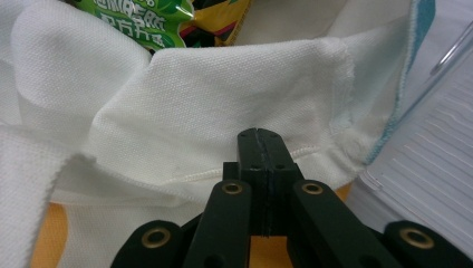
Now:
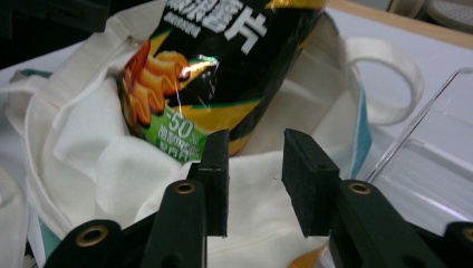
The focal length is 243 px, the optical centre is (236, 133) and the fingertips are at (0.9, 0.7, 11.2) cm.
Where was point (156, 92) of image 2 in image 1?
out of view
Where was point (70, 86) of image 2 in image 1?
out of view
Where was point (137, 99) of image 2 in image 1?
out of view
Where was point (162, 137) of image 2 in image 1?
[101, 5]
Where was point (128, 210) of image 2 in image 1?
[77, 118]
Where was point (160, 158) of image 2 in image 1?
[110, 37]
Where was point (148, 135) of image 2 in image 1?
[82, 5]
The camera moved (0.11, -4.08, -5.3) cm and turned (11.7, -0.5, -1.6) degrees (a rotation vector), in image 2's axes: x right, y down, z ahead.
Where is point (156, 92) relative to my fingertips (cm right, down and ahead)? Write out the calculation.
In image 1: out of view, so can't triangulate
Depth by eye ≈ 16.7 cm
Right of the camera = (x − centre x) × depth / focal length = (156 − 236) × 16.7 / 243 = -5.5 cm
Down from the camera = (y − centre y) × depth / focal length = (92 − 133) × 16.7 / 243 = -2.8 cm
From the fingertips = (right, down, depth) − fingertips = (-5.5, -2.8, 16.7) − (0.9, 0.7, 11.2) = (-6.4, -3.5, 5.5) cm
Would the fingertips close on that exact spot? no
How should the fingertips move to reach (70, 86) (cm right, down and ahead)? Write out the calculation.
In image 1: out of view, so can't triangulate
Depth by eye ≈ 24.2 cm
Right of the camera = (x − centre x) × depth / focal length = (70 − 236) × 24.2 / 243 = -16.5 cm
Down from the camera = (y − centre y) × depth / focal length = (86 − 133) × 24.2 / 243 = -4.7 cm
From the fingertips = (right, down, depth) − fingertips = (-16.5, -4.7, 24.2) − (0.9, 0.7, 11.2) = (-17.4, -5.4, 13.0) cm
Would the fingertips close on that exact spot? no
